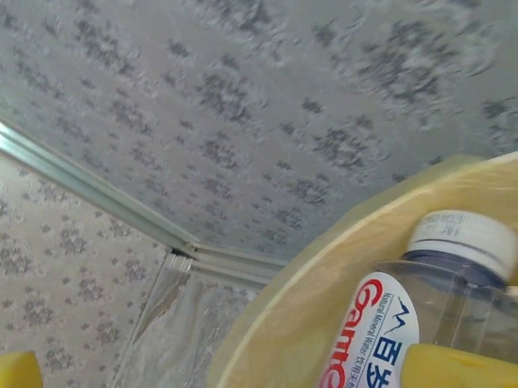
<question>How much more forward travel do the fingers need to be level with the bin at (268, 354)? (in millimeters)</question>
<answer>44</answer>
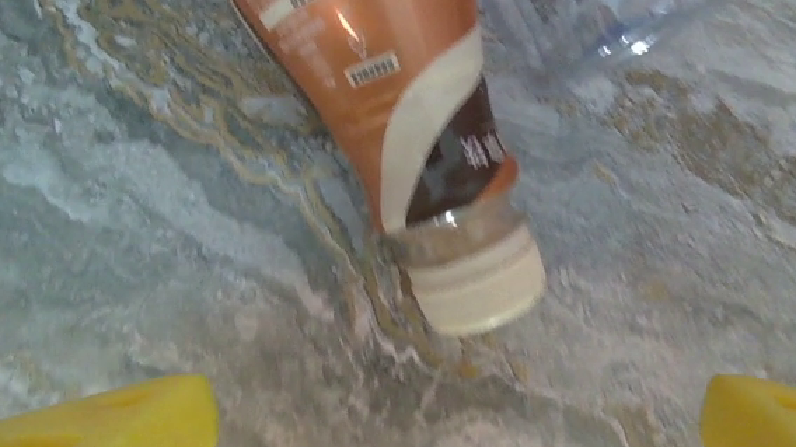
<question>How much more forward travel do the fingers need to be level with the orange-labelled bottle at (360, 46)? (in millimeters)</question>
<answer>43</answer>
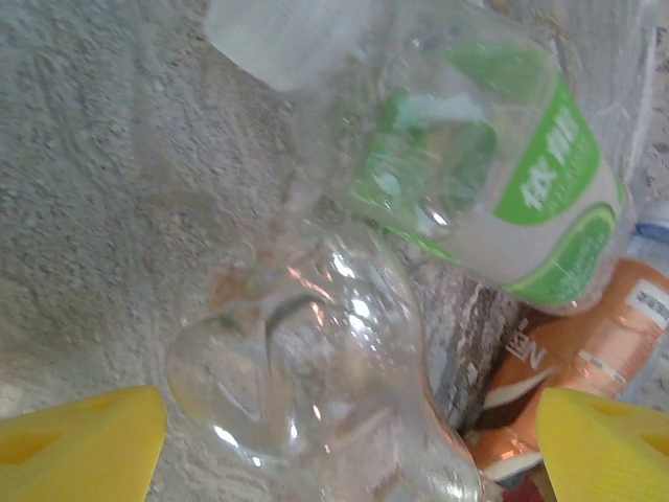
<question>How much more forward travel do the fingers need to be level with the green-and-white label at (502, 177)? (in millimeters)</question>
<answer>26</answer>
